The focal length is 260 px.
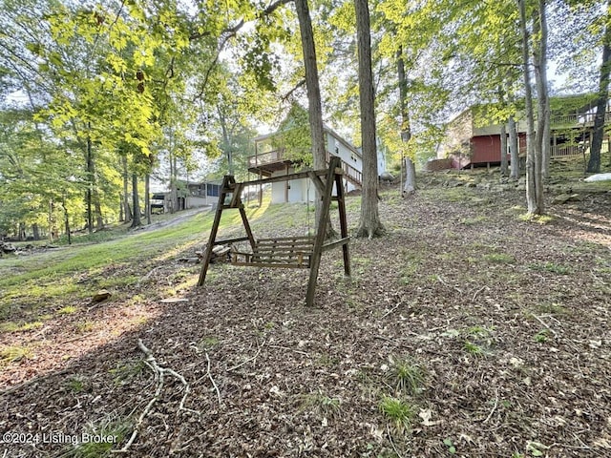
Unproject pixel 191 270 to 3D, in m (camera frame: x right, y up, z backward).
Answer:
(-2.42, -0.88, -5.45)

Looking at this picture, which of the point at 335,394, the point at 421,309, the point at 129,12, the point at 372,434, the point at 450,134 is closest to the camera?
the point at 372,434

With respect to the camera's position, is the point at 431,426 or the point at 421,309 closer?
the point at 431,426

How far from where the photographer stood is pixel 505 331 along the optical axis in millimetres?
2535

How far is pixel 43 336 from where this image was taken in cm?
295

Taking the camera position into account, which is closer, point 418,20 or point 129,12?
point 129,12

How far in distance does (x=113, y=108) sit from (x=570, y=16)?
1113cm

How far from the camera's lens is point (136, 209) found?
746 inches

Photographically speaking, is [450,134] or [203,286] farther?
[450,134]

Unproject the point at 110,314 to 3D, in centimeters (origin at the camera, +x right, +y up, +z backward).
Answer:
(-265, -116, -349)

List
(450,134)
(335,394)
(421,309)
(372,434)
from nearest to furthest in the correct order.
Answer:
(372,434), (335,394), (421,309), (450,134)

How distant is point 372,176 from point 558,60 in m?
7.12

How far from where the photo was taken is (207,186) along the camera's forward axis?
3209cm

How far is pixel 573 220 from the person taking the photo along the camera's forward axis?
6.70m

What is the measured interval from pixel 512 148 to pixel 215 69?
44.5 feet

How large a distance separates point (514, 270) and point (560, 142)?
859 inches

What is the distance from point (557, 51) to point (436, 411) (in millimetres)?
10562

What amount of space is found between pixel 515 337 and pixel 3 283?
336 inches

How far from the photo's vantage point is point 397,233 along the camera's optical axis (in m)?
6.77

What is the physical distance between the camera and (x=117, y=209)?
2952 centimetres

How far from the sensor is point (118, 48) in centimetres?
351

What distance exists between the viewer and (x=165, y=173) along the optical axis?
77.4 ft

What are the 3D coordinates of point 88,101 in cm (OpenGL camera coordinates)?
(-328, 192, -388)
